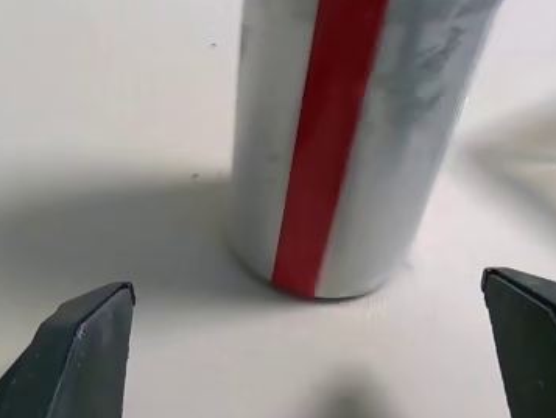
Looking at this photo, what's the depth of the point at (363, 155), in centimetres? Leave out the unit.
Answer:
12.4
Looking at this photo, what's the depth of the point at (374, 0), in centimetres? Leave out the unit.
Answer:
10.3
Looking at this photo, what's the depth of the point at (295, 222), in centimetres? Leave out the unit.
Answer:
13.9
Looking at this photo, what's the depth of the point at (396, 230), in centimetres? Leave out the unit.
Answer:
14.2
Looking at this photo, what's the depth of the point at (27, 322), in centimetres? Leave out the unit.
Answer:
13.6
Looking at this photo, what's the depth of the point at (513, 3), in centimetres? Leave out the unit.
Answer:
29.5
